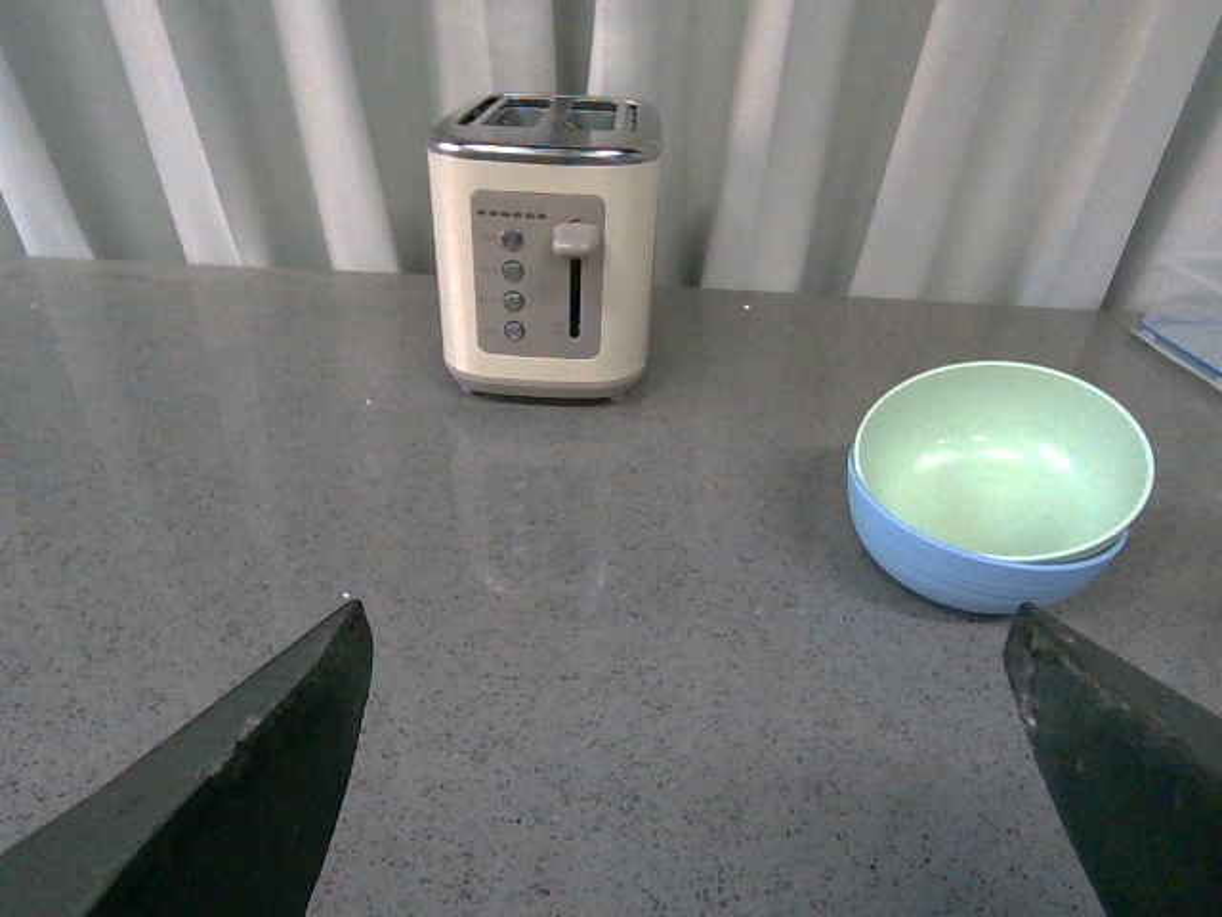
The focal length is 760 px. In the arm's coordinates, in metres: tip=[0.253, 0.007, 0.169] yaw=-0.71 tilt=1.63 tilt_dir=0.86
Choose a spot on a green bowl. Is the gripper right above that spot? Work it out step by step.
Green bowl: pixel (1003, 459)
Going straight down, the gripper lands: below the image
Gap right in the image ≈ 0.215 m
Gap up in the image ≈ 0.301 m
Image right, in the arm's axes = (cos(yaw), sin(yaw)) = (cos(-0.71), sin(-0.71)) = (0.758, -0.652)
Image up, in the arm's axes = (-sin(yaw), cos(yaw)) = (0.652, 0.758)
Move = gap right × image right + gap up × image up = 0.215 × (0.758, -0.652) + 0.301 × (0.652, 0.758) = (0.359, 0.088) m
Goal = tip + move = (0.253, 0.007) + (0.359, 0.088) = (0.612, 0.095) m
Distance to move = √(0.359² + 0.088²) = 0.370 m
Lined up (within 0.02 m)? 0.370 ≥ 0.02, so no
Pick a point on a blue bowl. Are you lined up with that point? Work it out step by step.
Blue bowl: pixel (965, 581)
Going straight down, the gripper lands: below the image
Gap right in the image ≈ 0.157 m
Gap up in the image ≈ 0.205 m
Image right, in the arm's axes = (cos(yaw), sin(yaw)) = (cos(-0.71), sin(-0.71)) = (0.758, -0.652)
Image up, in the arm's axes = (-sin(yaw), cos(yaw)) = (0.652, 0.758)
Move = gap right × image right + gap up × image up = 0.157 × (0.758, -0.652) + 0.205 × (0.652, 0.758) = (0.253, 0.053) m
Goal = tip + move = (0.253, 0.007) + (0.253, 0.053) = (0.506, 0.060) m
Distance to move = √(0.253² + 0.053²) = 0.258 m
Lined up (within 0.02 m)? 0.258 ≥ 0.02, so no
